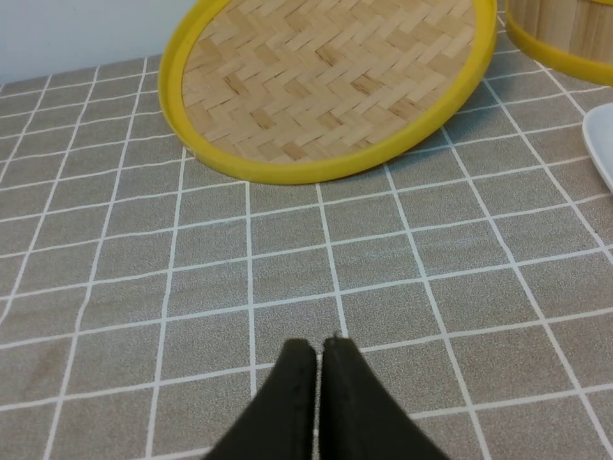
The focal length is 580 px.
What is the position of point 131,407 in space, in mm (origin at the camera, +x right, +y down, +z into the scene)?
(-84, 85, 276)

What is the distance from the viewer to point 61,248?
0.374m

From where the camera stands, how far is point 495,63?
0.477m

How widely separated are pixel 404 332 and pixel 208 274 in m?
0.120

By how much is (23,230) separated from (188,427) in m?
0.210

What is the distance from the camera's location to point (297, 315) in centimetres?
30.5

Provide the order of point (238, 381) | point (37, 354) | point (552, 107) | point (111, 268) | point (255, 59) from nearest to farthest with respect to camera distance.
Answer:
1. point (238, 381)
2. point (37, 354)
3. point (111, 268)
4. point (552, 107)
5. point (255, 59)

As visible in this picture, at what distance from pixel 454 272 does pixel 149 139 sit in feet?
0.891

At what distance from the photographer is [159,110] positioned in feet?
1.629

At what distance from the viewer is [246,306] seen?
12.37 inches

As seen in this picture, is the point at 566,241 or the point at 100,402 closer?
the point at 100,402

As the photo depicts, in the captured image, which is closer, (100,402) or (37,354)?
(100,402)

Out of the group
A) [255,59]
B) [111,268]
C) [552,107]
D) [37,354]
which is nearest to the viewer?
[37,354]

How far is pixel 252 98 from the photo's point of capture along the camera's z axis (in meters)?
0.461

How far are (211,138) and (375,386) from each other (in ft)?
1.192

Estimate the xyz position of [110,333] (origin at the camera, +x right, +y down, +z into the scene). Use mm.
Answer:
(-106, 56, 313)

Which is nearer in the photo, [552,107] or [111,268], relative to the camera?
[111,268]

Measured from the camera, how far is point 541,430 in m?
0.241

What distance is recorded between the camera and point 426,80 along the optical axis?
0.411m

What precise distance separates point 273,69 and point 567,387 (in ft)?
1.088

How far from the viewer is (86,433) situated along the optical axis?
0.882ft

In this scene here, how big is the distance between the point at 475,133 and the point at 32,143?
1.164ft

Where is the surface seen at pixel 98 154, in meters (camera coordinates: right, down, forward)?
(-0.164, -0.060, 0.456)
